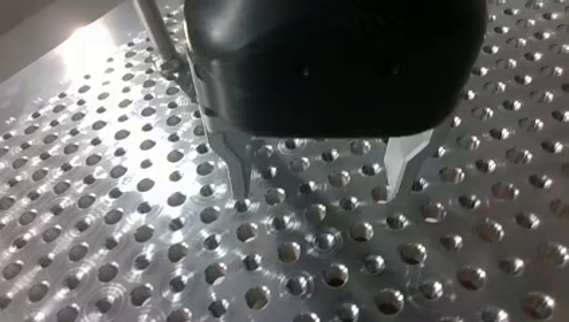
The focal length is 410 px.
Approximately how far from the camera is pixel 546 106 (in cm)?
18.0

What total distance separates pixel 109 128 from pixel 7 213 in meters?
0.065

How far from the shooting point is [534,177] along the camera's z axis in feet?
0.518

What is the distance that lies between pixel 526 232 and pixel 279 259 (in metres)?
0.088

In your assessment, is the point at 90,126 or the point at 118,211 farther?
the point at 90,126

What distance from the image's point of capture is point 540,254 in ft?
0.448

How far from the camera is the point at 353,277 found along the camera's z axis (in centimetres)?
14.3

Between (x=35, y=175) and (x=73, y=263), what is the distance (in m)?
0.069

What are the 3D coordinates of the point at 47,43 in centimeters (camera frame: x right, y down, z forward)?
(-18.4, -9.9, 31.2)

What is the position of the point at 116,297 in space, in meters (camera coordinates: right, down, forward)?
(-0.065, 0.047, 0.154)

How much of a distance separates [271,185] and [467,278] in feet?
0.275

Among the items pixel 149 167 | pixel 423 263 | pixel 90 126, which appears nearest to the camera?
pixel 423 263

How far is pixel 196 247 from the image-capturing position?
16.3 cm

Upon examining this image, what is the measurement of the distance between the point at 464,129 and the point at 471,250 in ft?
0.199

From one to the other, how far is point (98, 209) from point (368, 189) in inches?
4.75

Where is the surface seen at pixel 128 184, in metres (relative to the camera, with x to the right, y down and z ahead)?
(-0.076, 0.005, 0.193)

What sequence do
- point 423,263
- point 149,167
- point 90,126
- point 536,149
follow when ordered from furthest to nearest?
point 90,126
point 149,167
point 536,149
point 423,263

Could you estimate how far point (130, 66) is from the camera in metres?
0.266

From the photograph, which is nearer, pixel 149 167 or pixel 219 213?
pixel 219 213

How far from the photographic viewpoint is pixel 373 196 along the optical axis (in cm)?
16.4

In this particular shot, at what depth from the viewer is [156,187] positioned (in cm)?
18.9

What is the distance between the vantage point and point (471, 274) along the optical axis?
13.7 centimetres

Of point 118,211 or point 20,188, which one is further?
point 20,188
